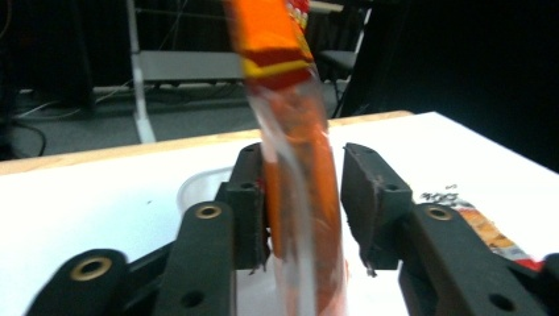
**Question:** the depth at the spot at x=219, y=107? Use cm. Return JSON.
**Answer:** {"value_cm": 196.6}

**Question:** In this picture, how far from the camera is the spot at x=45, y=240? Use cm. Return JSON.
**Answer:** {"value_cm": 22.8}

**Question:** Which sits further from the lens, the spot at x=198, y=107 or the spot at x=510, y=42? Return JSON.
**Answer:** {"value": "spot at x=198, y=107"}

